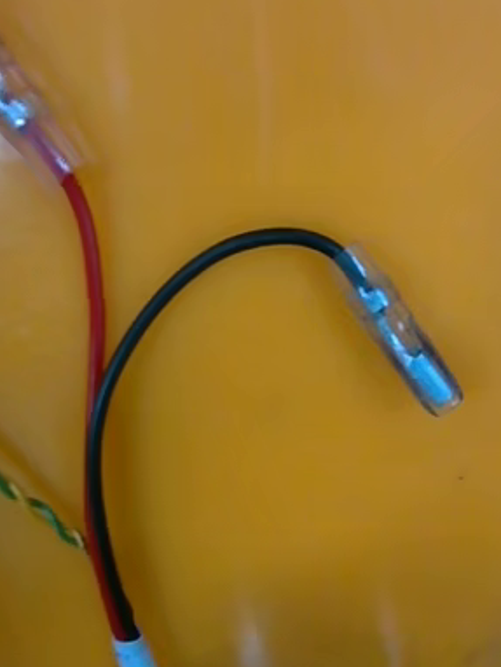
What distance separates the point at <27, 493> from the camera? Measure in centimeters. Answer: 9.4cm.
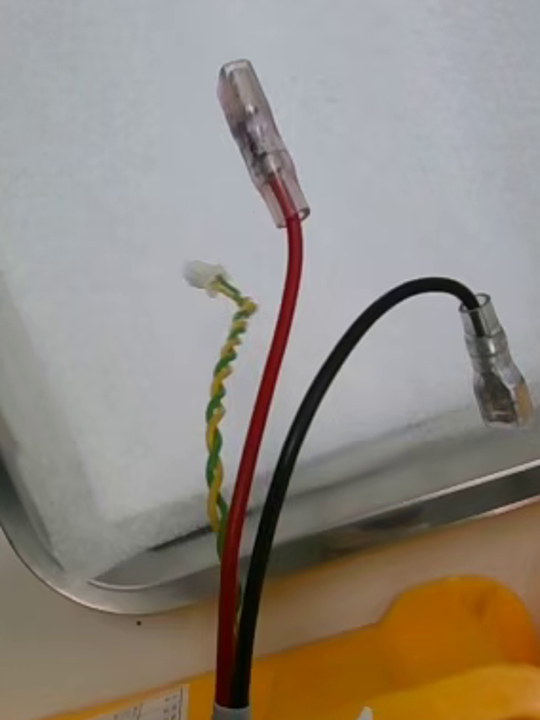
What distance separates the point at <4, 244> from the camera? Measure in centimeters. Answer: 22.8cm.
